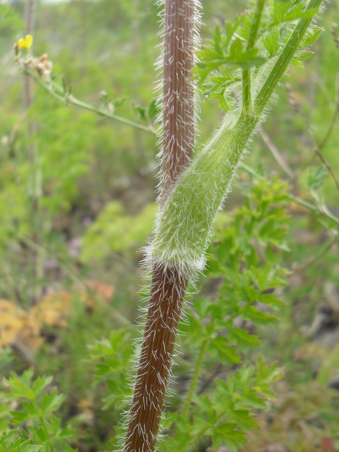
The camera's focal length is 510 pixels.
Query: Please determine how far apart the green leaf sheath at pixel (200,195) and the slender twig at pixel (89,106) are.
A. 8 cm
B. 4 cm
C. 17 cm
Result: A
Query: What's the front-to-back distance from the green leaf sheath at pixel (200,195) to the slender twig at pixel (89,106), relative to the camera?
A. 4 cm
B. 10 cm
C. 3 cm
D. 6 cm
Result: D
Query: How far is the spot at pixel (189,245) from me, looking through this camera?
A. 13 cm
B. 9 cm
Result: A
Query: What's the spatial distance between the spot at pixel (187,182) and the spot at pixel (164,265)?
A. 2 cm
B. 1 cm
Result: A
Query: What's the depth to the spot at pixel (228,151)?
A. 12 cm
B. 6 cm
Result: A
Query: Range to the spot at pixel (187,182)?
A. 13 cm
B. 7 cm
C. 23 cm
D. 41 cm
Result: A
